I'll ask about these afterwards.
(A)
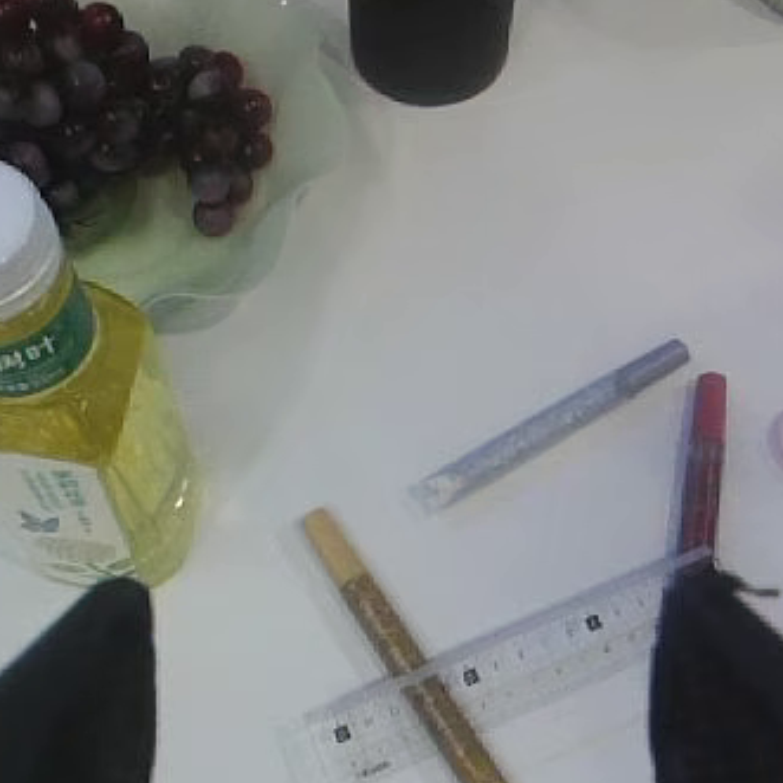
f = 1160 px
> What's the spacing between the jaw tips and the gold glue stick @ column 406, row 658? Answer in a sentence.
The fingertips are 32.2 centimeters from the gold glue stick @ column 406, row 658.
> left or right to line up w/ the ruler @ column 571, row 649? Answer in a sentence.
That's right.
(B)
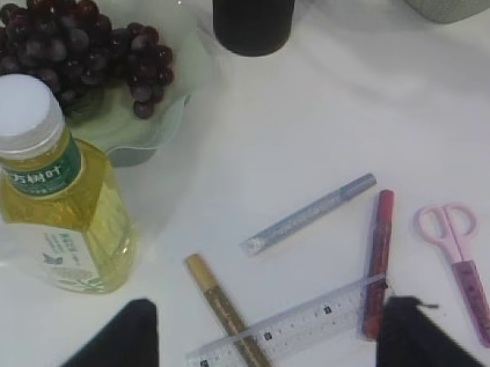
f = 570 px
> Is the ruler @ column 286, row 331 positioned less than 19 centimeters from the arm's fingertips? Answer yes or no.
No.
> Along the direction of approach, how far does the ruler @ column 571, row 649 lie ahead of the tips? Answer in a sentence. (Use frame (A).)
It's 26.7 centimeters.
